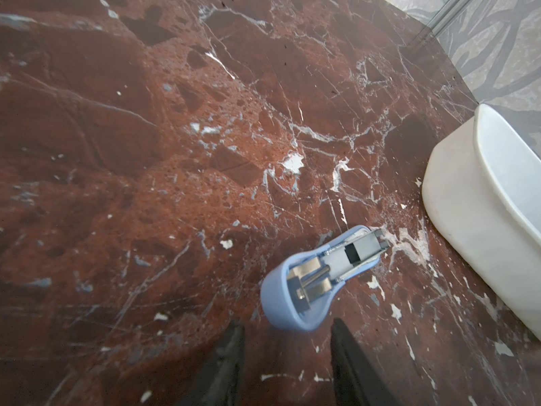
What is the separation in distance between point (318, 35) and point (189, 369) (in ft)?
1.047

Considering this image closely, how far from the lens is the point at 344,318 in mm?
137

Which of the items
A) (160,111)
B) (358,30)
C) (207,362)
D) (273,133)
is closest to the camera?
(207,362)

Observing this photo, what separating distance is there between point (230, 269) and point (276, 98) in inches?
5.36

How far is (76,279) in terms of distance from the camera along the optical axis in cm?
9.8

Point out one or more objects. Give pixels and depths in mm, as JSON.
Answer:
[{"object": "red-brown marble table", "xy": [140, 158], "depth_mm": 127}, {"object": "light blue plastic stapler", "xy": [322, 277], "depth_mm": 121}, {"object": "white oval plastic tub", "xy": [455, 210], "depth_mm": 189}]

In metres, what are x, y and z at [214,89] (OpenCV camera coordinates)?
(-0.039, -0.077, 0.168)

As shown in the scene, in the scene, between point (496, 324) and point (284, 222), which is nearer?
point (284, 222)

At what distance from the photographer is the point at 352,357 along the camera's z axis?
0.069m

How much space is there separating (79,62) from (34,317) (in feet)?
0.400

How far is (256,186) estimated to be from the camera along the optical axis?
0.491 feet

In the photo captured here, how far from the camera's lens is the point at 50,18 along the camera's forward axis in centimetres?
13.8

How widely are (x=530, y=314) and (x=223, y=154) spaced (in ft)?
0.996

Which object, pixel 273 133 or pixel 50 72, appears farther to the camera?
pixel 273 133

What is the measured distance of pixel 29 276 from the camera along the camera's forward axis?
9.3 cm

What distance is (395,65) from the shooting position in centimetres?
34.3

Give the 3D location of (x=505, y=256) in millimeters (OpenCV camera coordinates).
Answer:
(198, 42, 177)

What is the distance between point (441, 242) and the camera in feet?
0.691
